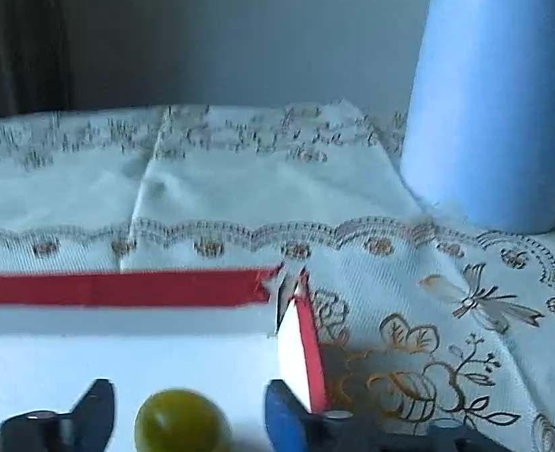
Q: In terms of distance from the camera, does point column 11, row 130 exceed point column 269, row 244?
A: yes
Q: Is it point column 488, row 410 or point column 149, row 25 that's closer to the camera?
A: Point column 488, row 410 sits closer.
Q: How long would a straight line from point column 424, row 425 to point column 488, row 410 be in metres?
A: About 0.034 metres.
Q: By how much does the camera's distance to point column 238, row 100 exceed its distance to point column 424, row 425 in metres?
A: That's about 0.912 metres.
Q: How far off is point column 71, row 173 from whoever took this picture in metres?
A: It's roughly 0.382 metres from the lens.
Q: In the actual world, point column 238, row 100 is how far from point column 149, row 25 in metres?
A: Somewhere around 0.272 metres.
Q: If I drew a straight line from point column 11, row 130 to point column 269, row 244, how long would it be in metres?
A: 0.329 metres
